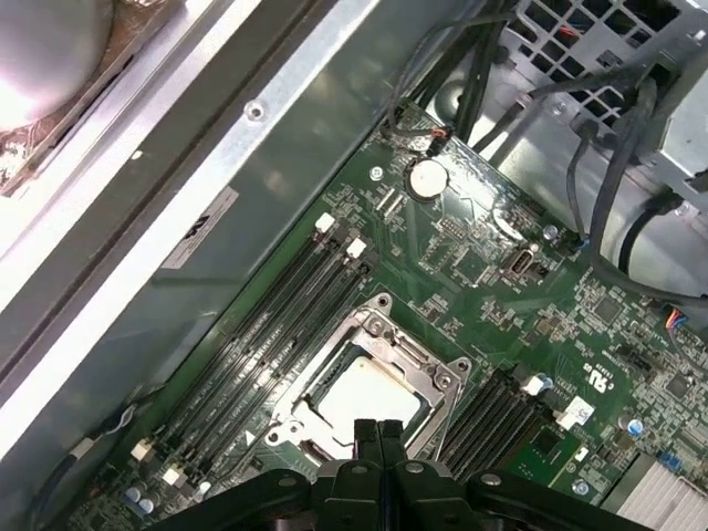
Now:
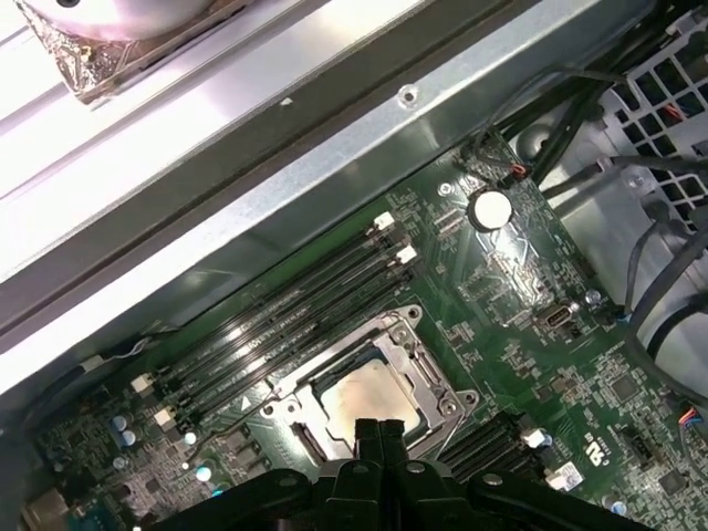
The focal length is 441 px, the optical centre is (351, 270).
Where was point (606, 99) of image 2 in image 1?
[505, 38]
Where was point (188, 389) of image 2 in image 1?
[190, 441]
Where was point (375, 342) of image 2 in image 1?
[354, 341]
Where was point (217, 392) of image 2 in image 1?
[218, 435]
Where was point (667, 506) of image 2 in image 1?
[681, 409]
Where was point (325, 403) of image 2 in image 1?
[324, 413]
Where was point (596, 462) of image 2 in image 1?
[602, 389]
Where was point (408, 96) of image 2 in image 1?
[256, 112]
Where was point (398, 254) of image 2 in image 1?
[349, 250]
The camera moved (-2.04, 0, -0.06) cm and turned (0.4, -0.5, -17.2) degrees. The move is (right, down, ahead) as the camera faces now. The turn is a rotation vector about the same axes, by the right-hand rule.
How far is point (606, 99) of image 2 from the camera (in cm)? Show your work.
Same point in image 1: (505, 38)
Lens distortion: small
With the camera's turn undone = (505, 38) rotated by (-0.4, 0.5, 17.2) degrees = (570, 97)
Shift in x = 570 − 606 = -36 px
Pixels from centre = 570 − 351 = 219 px
Depth = (focal length × move right − pixels from centre × move ahead) ÷ shift = (441 × (-2.04) − 219 × (-0.06)) ÷ (-36) = (-899.64 − (-13.14)) ÷ (-36) = -886.5 ÷ (-36) = 24.6 cm
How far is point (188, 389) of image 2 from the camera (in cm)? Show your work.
Same point in image 1: (190, 441)
Lens distortion: small
With the camera's turn undone = (190, 441) rotated by (-0.4, 0.5, 17.2) degrees = (150, 389)
Shift in x = 150 − 188 = -38 px
Pixels from centre = 150 − 351 = -201 px
Depth = (focal length × move right − pixels from centre × move ahead) ÷ shift = (441 × (-2.04) − (-201) × (-0.06)) ÷ (-38) = (-899.64 − 12.06) ÷ (-38) = -911.7 ÷ (-38) = 24.0 cm
